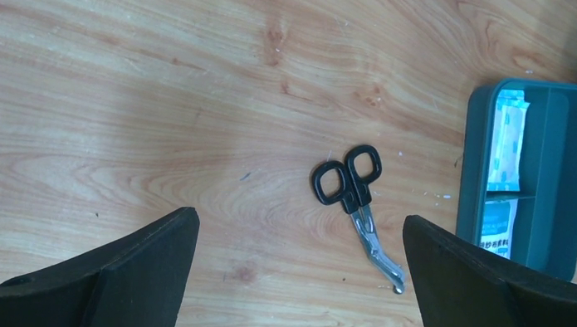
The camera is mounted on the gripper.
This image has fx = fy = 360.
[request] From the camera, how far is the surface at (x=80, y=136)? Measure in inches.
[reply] I'd say 8.6 in.
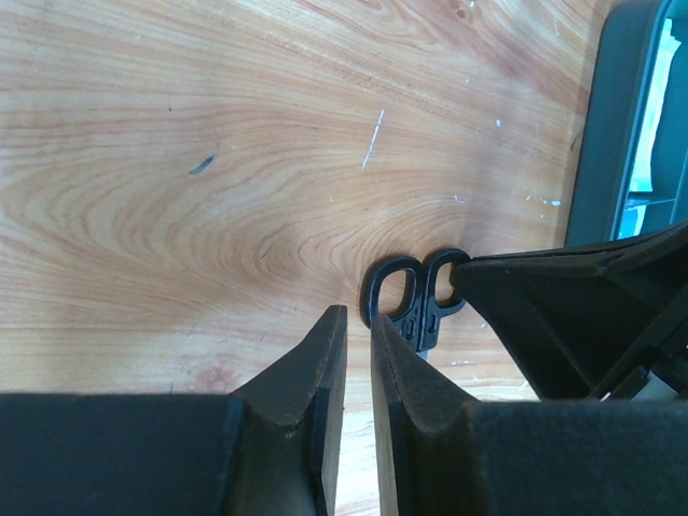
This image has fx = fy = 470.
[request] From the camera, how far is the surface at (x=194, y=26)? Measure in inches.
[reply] I'd say 5.1 in.
